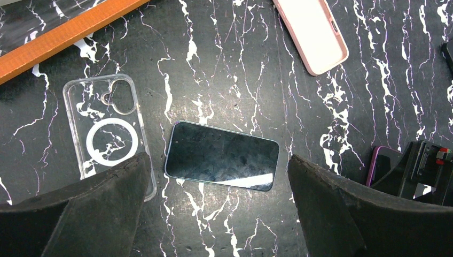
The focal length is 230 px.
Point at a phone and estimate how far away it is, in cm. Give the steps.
Pixel: (216, 155)
Endpoints: (169, 147), (275, 168)
Span in the image = √((275 − 169)² + (168 − 147)²) = 108 px
Physical span ≈ 14.4 cm
Depth = focal length × physical span / span in the image = 230 × 14.4 / 108 = 30.7 cm
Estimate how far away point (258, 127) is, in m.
0.319
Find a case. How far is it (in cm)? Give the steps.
Pixel: (107, 128)
Endpoints: (71, 131), (141, 116)
Span in the image = √((141 − 71)² + (131 − 116)²) = 72 px
Physical span ≈ 7.8 cm
Depth = focal length × physical span / span in the image = 230 × 7.8 / 72 = 24.9 cm
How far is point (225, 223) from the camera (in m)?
0.300
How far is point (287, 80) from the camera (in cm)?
33.4
